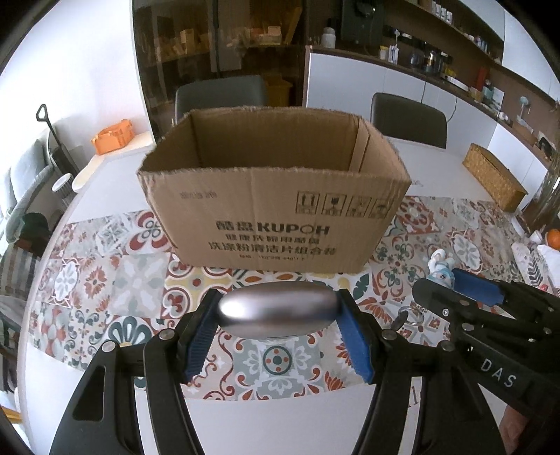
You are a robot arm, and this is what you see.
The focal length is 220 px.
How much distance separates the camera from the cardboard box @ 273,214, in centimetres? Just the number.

18

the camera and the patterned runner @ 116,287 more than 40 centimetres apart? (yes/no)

no

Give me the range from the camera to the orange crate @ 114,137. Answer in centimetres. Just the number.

100

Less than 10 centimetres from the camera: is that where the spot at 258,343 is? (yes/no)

no

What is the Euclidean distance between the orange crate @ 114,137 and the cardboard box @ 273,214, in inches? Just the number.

59

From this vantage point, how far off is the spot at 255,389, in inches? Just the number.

7

